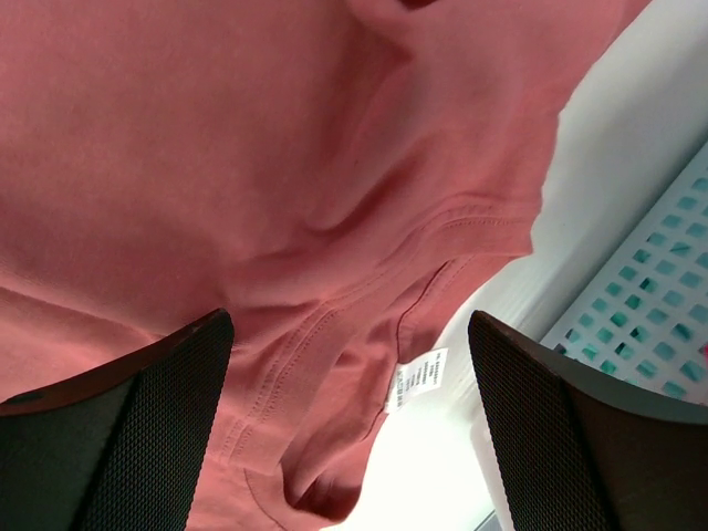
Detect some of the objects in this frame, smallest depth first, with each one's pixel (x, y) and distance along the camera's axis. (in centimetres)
red cloth: [336, 177]; 15.0 cm
white perforated plastic basket: [642, 321]; 19.8 cm

